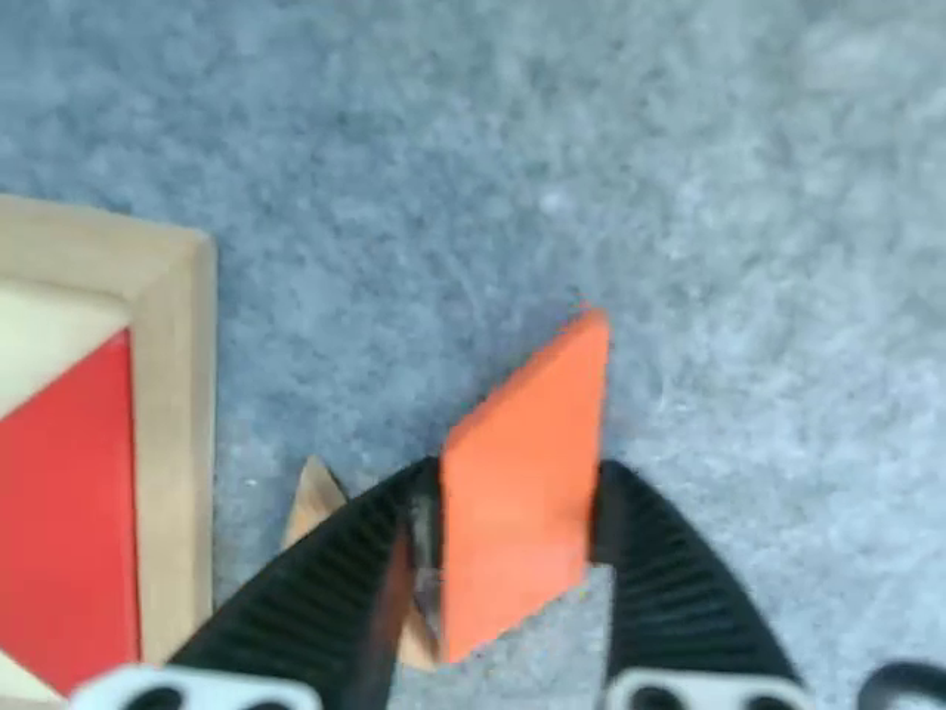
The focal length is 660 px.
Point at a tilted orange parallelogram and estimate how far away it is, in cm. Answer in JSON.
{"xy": [525, 445], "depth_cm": 10.3}
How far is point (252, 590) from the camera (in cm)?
8.8
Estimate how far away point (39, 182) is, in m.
0.100
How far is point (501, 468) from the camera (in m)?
0.105
